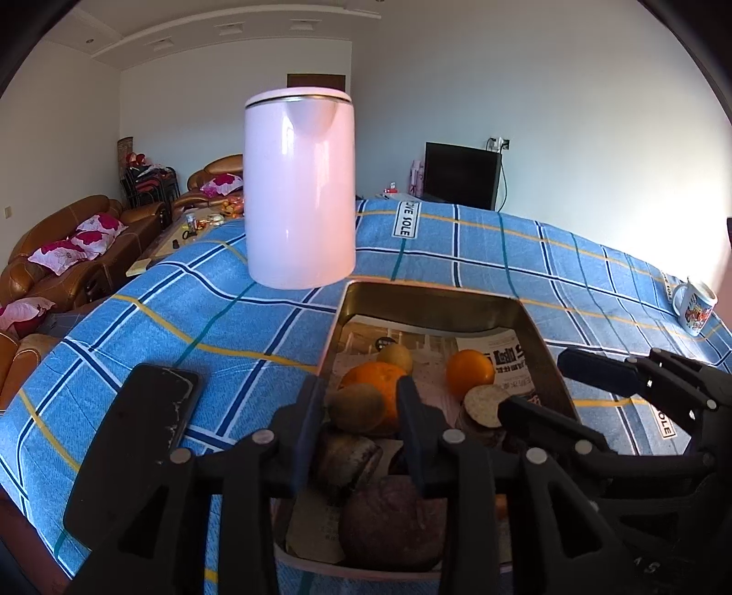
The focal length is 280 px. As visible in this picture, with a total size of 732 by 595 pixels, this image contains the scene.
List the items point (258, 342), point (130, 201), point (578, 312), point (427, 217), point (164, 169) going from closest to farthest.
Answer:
point (258, 342)
point (578, 312)
point (427, 217)
point (130, 201)
point (164, 169)

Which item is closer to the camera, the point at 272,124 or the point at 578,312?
the point at 272,124

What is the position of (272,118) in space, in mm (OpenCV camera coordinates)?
(-80, -182, 206)

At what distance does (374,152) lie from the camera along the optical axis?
10.115 ft

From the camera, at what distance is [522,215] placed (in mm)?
1407

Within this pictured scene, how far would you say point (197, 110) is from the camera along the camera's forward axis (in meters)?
2.643

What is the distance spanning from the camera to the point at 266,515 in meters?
0.051

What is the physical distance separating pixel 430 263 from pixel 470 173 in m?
1.557

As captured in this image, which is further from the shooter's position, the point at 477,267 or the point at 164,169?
the point at 164,169

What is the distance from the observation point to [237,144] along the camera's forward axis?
3159 mm

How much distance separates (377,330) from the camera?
0.779ft

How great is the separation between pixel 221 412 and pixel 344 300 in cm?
12.0

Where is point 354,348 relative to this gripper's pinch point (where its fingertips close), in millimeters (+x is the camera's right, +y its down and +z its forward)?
(-2, -6, 90)

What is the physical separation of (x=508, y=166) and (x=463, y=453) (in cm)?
187.3

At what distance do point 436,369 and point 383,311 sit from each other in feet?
0.223

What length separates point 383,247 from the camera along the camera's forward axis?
1.285 ft

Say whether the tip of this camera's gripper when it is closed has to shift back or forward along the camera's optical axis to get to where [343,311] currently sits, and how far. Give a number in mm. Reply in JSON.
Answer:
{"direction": "forward", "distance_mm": 81}

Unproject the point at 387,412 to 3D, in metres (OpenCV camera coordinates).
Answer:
(0.016, 0.052, 0.140)

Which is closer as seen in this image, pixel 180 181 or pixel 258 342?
pixel 258 342

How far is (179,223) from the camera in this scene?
1679 mm

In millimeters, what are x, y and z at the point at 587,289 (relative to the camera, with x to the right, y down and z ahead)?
(363, -38, 331)

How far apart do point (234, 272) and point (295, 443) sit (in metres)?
0.291

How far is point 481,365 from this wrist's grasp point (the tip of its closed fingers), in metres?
0.088

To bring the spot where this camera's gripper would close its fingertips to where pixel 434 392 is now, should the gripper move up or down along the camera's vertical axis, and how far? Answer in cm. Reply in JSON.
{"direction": "down", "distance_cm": 2.1}

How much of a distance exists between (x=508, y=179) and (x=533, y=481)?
186.9 centimetres

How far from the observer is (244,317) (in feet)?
0.830

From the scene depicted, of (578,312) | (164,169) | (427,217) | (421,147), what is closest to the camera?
(578,312)
